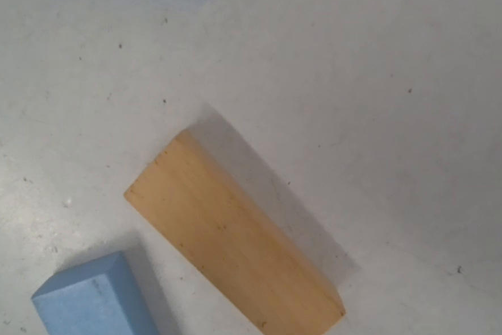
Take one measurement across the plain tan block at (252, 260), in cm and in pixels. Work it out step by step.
Actual size ~ 7.3 cm
Edges: (153, 161), (324, 332)
Size in the image = sqrt((324 - 153)**2 + (332 - 161)**2) = 242 px
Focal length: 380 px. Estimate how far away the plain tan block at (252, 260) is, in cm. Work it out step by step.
Depth = focal length * actual size / size in the image = 380 * 7.3 / 242 = 11.5 cm
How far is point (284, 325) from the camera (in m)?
0.12
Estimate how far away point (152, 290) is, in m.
0.14
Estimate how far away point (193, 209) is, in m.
0.11
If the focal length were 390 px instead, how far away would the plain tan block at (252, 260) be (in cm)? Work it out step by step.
Depth = focal length * actual size / size in the image = 390 * 7.3 / 242 = 11.8 cm
